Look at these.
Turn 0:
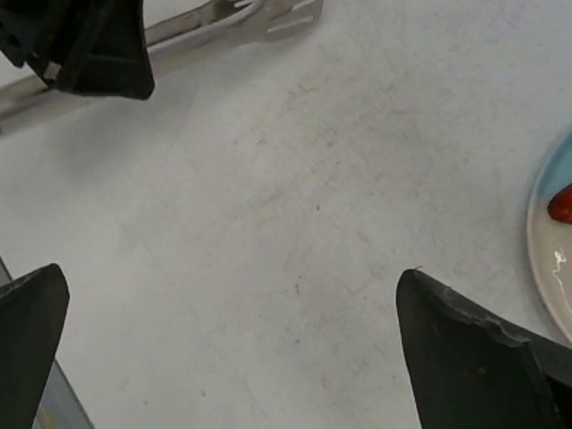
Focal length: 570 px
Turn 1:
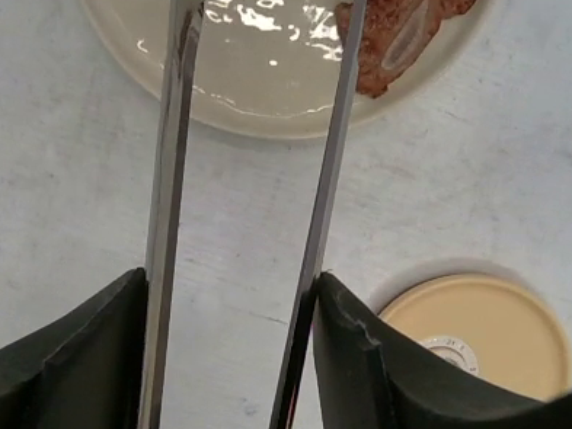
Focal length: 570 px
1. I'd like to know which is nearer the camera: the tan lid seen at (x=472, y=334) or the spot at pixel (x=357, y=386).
the spot at pixel (x=357, y=386)
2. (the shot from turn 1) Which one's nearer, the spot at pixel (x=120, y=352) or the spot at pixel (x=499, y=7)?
the spot at pixel (x=120, y=352)
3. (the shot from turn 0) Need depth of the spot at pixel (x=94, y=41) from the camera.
284mm
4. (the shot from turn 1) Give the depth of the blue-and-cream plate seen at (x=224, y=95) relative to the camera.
279mm
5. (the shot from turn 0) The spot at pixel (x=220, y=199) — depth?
398mm
